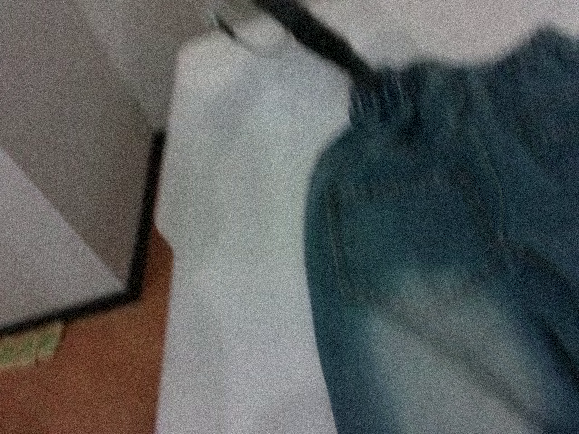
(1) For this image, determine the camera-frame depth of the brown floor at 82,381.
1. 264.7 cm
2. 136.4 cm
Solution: 2.
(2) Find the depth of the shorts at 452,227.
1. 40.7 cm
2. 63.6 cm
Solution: 1.
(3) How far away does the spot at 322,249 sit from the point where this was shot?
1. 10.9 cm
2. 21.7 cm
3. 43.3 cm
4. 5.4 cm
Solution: 3.
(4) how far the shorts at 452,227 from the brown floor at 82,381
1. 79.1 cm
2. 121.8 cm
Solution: 2.
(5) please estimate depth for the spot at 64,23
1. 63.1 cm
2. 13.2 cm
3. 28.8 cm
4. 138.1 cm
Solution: 4.
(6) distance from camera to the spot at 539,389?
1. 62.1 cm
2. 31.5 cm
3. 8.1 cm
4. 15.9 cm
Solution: 2.
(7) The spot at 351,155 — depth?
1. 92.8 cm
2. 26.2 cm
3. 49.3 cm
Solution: 3.
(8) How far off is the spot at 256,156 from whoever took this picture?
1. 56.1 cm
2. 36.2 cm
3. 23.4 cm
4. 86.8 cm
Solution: 1.
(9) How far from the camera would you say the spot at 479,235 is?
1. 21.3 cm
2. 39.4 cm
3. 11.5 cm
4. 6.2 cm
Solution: 2.
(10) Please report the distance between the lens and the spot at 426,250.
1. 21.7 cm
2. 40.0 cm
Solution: 2.
